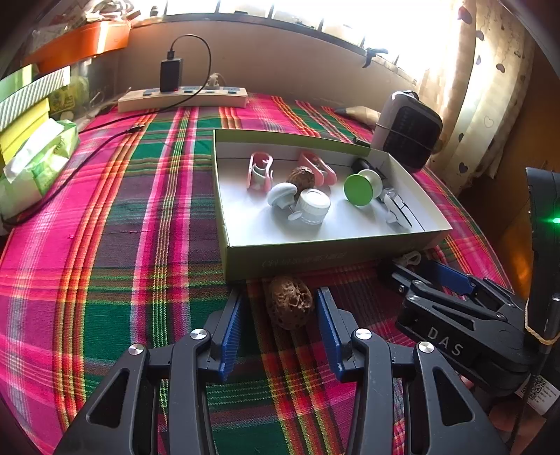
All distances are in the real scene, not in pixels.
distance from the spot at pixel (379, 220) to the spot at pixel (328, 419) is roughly 18.9 centimeters
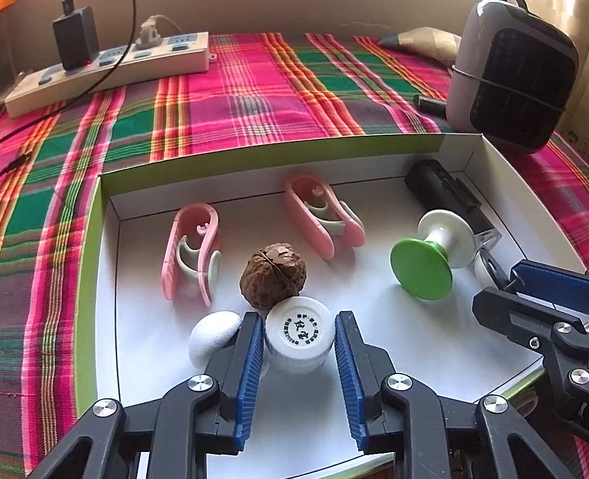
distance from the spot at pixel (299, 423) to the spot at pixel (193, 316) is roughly 6.4 centimeters
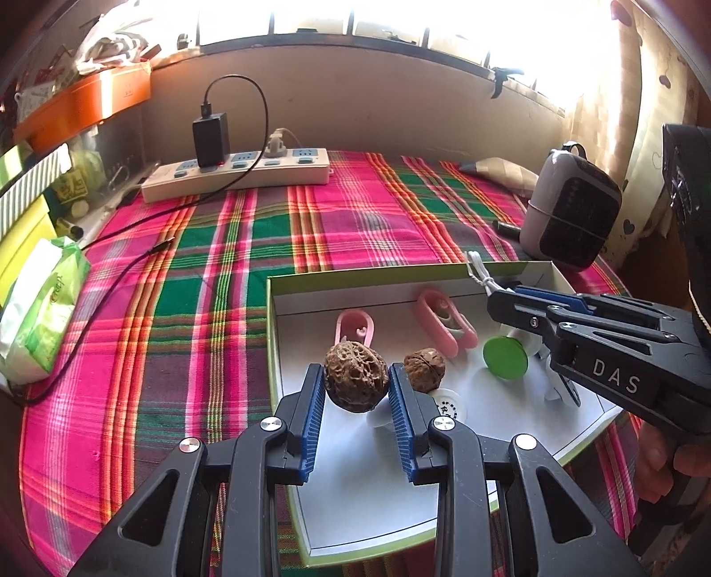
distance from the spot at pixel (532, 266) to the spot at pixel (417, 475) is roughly 21.1 centimeters
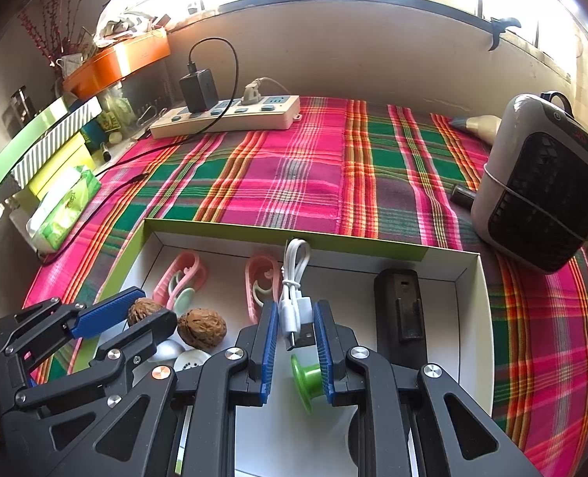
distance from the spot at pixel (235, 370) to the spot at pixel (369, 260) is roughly 10.2 centimeters
